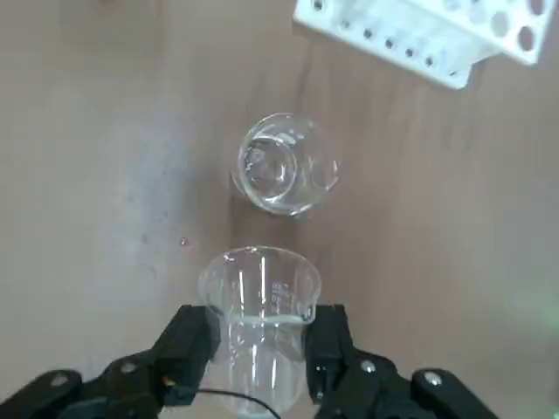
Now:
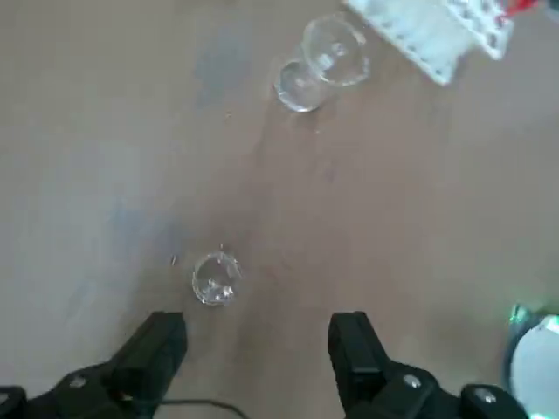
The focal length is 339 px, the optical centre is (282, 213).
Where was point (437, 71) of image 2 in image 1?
[449, 72]
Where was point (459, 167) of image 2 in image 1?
[491, 189]
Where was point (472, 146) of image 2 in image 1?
[508, 154]
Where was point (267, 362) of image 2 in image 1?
out of view
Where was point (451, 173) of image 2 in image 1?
[480, 201]
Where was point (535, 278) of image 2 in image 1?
out of view
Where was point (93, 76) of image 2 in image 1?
[18, 251]
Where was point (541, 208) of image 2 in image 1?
out of view
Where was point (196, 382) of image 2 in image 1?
out of view
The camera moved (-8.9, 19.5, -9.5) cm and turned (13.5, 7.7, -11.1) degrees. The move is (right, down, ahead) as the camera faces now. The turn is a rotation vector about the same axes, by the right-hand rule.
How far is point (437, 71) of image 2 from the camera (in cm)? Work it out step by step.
Match in image 1: (449, 72)
Lens distortion: small
With the camera's turn undone = (449, 72) rotated by (-13.5, -7.7, 11.1) degrees = (402, 190)
Shift in y = 190 - 71 = 119 px
Pixels from centre = 190 - 213 = -23 px
Depth = (focal length * move down - pixels from centre * move ahead) / shift = (339 * 19.5 - (-23) * (-9.5)) / 119 = (6610.5 - 218.5) / 119 = 6392 / 119 = 53.7 cm
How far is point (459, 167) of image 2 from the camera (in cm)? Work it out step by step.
Match in image 1: (491, 189)
Lens distortion: small
With the camera's turn undone = (491, 189) rotated by (-13.5, -7.7, 11.1) degrees = (430, 303)
Shift in y = 303 - 167 = 136 px
Pixels from centre = 303 - 213 = 90 px
Depth = (focal length * move down - pixels from centre * move ahead) / shift = (339 * 19.5 - 90 * (-9.5)) / 136 = (6610.5 - (-855)) / 136 = 7465.5 / 136 = 54.9 cm
